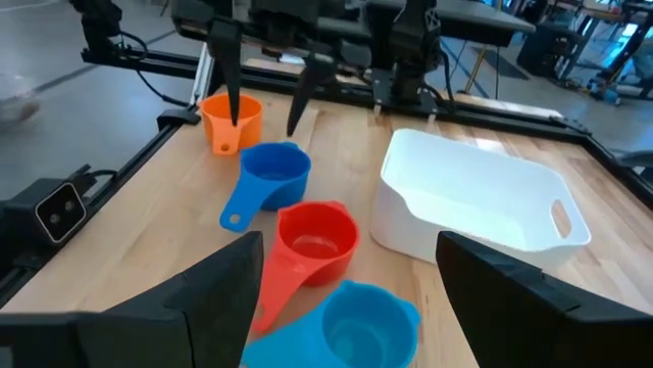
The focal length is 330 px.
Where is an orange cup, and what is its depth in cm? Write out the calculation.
Position in the image: (230, 138)
Endpoints: (205, 128), (261, 116)
Size in pixels = √((261 - 205)² + (128 - 116)²) = 57 px
True size ≈ 7.6 cm
Distance from the camera = focal length · true size / size in pixels = 330 · 7.6 / 57 = 44.0 cm
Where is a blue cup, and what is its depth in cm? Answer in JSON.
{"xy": [275, 164], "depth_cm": 40.6}
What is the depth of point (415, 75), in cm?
62.1
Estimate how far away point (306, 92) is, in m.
0.33
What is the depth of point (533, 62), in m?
3.90
